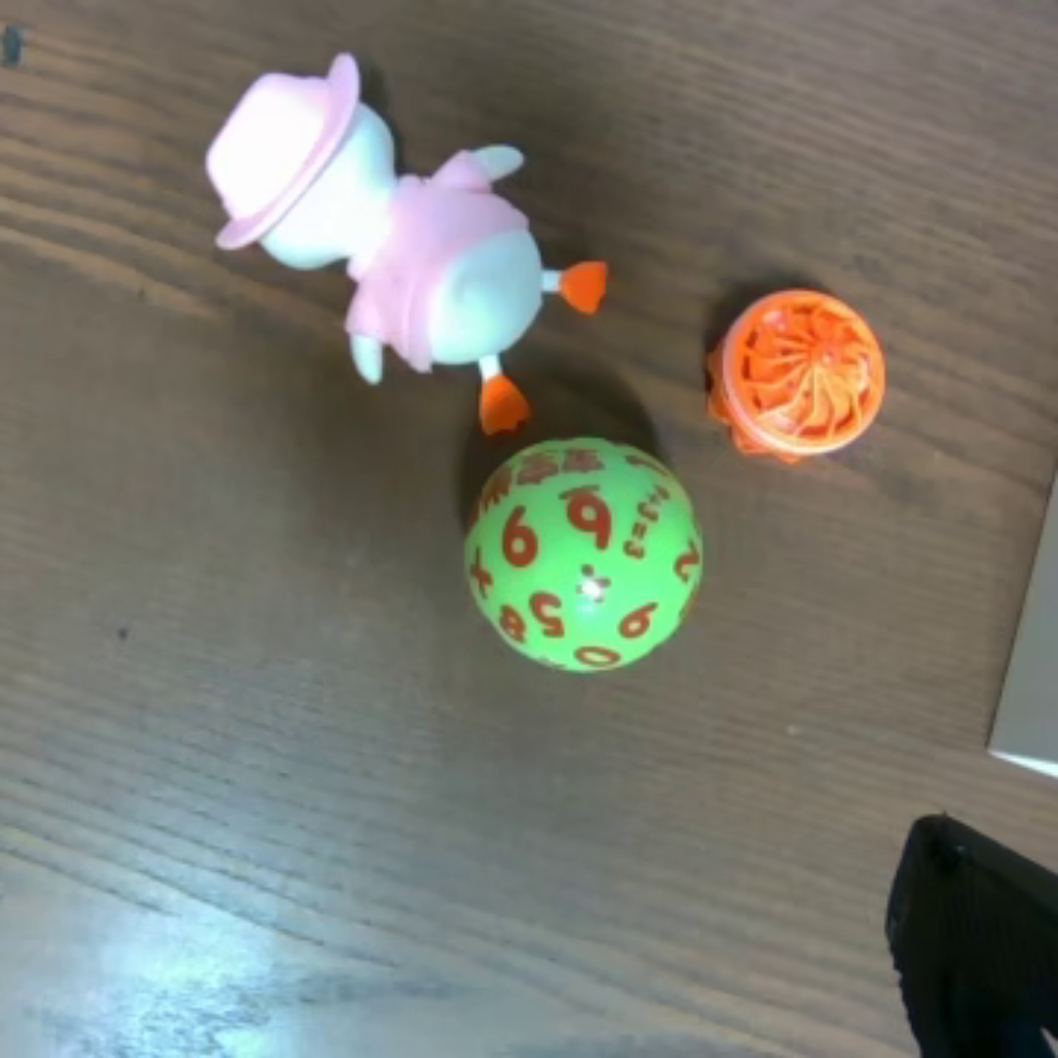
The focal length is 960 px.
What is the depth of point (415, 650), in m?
0.30
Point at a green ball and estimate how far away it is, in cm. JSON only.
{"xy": [583, 548], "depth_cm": 24.3}
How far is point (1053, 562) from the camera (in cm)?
31.4
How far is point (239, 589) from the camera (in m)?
0.30
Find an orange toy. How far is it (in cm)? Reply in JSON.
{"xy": [800, 371], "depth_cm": 29.4}
